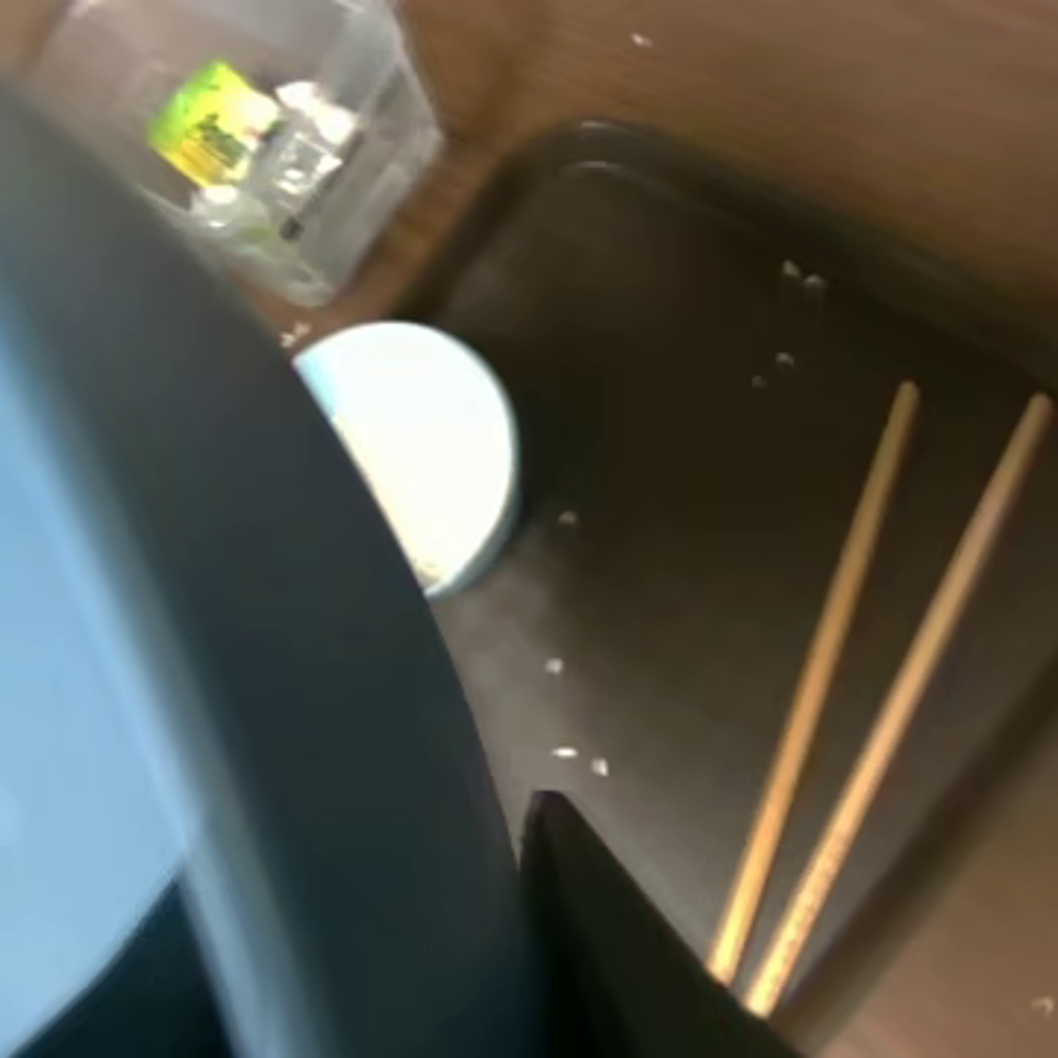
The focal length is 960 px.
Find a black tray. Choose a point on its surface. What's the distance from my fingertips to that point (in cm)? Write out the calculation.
Where the fingertips would meet: pixel (406, 874), depth ~ 9.5 cm
Black tray: pixel (700, 380), depth ~ 38.1 cm
Ahead = object depth - fingertip depth = 38.1 - 9.5 = 28.6 cm
Right of the fingertips ~ 11.7 cm
Down from the fingertips ~ -9.2 cm
Total distance = sqrt(ahead**2 + right**2 + down**2) = sqrt(28.6**2 + 11.7**2 + (-9.2)**2) = 32.2 cm
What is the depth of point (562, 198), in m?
0.424
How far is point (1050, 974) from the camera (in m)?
0.297
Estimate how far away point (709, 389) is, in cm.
37.8
